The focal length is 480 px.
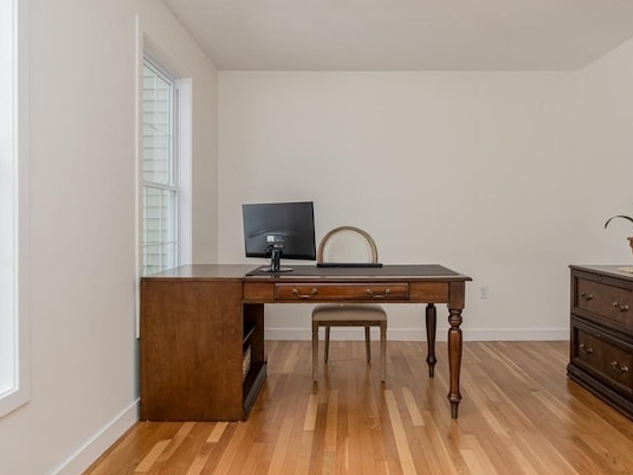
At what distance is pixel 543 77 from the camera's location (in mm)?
4145

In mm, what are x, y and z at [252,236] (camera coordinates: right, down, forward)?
(-381, -8, 2905)

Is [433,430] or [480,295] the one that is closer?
[433,430]

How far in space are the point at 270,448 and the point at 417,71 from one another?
3.30 m

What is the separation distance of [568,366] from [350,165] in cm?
231

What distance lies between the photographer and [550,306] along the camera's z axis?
4.22 metres

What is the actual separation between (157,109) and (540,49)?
113 inches

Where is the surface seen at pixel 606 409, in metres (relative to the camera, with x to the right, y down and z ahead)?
(1.62, 0.96, 2.64)

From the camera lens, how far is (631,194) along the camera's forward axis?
3.51m

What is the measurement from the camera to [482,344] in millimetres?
4116

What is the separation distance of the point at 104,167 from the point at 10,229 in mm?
684

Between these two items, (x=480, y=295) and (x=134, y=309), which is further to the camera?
(x=480, y=295)

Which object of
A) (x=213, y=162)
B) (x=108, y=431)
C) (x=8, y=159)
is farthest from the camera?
(x=213, y=162)

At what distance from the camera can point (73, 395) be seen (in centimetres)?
200

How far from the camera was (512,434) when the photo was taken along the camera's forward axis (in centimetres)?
233

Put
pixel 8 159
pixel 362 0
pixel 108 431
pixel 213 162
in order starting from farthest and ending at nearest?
pixel 213 162 > pixel 362 0 > pixel 108 431 > pixel 8 159

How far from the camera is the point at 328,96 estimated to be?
424 centimetres

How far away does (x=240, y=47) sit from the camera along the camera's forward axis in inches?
146

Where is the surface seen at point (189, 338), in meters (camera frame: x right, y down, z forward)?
(-0.64, 0.51, 2.49)

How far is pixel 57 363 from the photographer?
188 cm

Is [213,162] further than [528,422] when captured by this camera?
Yes

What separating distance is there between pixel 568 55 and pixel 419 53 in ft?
3.93

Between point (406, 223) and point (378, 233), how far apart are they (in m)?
0.27
